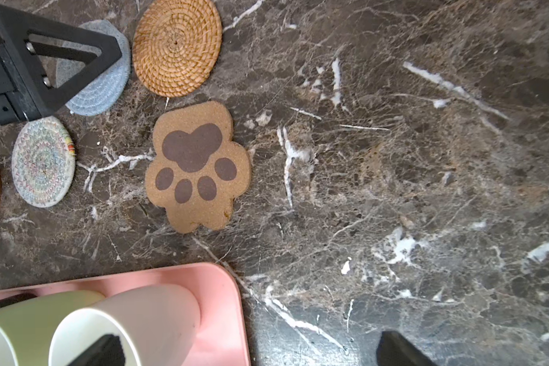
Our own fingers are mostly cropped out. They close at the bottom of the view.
What is the two-direction offset between the gripper axis and the rattan coaster at (178, 34)? Give it in cm.
Answer:
Roughly 7.8 centimetres left and 10.4 centimetres up.
What is the two-direction offset between the gripper axis and the blue-grey coaster at (93, 100)? Give it in cm.
Answer:
Roughly 18.3 centimetres left and 4.2 centimetres up.
What is the Euclidean distance from the gripper fingertips to the paw-shaped coaster at (199, 170)? Give it in cm.
Answer:
The fingertips are 19.6 centimetres from the paw-shaped coaster at (199, 170).
What is the depth gap between the gripper fingertips and the blue-grey coaster at (93, 100), along the approach direction only? Give it in cm.
Answer:
25.8 centimetres.
How far ahead along the tool axis is the rattan coaster at (178, 34) from the TCP? Give it in cm.
Answer:
Roughly 25.8 centimetres.
